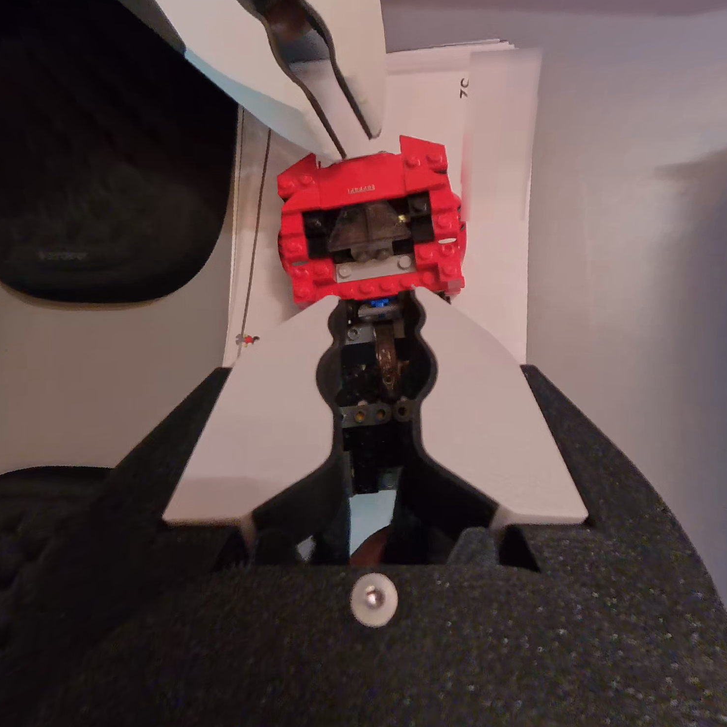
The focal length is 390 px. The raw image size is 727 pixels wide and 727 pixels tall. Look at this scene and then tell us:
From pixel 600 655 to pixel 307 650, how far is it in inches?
1.32

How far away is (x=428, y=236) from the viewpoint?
14.1 centimetres

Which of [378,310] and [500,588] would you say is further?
[378,310]

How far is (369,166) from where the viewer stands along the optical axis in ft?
0.457

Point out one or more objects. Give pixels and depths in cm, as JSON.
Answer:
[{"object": "half-built red-and-black lego car", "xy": [371, 228], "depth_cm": 14.2}]

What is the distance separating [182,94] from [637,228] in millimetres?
208

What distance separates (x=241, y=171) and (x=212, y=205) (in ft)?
0.074

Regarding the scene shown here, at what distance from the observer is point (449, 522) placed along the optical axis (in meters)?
0.074

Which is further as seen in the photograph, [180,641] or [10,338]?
[10,338]

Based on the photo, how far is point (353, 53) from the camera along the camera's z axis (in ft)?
0.374

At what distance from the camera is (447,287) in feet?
0.485

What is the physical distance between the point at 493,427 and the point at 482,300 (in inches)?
3.72

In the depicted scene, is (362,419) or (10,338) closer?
(362,419)

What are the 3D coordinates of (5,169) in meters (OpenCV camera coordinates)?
(-0.168, -0.093, 0.186)

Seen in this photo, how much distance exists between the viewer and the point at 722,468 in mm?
144

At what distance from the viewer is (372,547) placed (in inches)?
6.53

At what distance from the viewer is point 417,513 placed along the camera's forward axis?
0.261 feet

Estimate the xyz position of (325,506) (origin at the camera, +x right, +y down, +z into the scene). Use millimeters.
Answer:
(-7, 26, 76)
